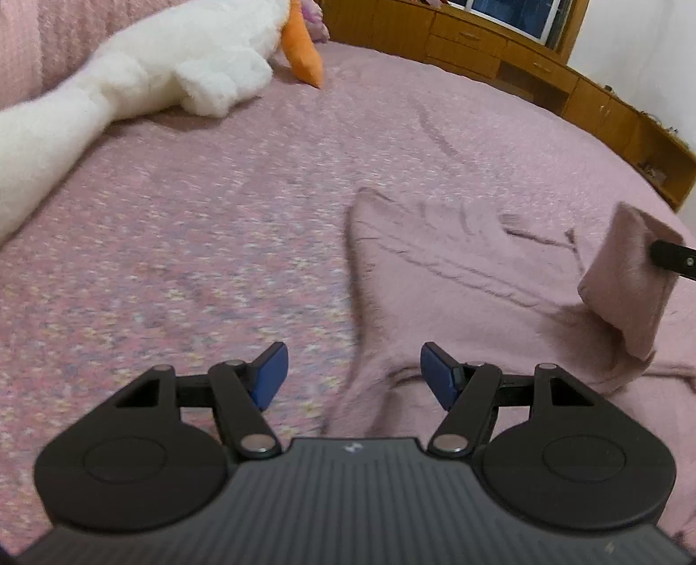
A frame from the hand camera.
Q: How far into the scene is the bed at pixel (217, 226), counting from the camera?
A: 24.3 centimetres from the camera.
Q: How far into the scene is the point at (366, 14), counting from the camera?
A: 160.8 centimetres from the camera.
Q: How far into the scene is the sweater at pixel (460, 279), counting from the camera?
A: 25.1 centimetres from the camera.
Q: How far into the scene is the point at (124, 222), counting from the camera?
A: 22.3 centimetres from the camera.
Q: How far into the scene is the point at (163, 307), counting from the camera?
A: 18.2 centimetres from the camera.
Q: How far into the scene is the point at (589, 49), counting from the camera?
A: 169.8 centimetres from the camera.
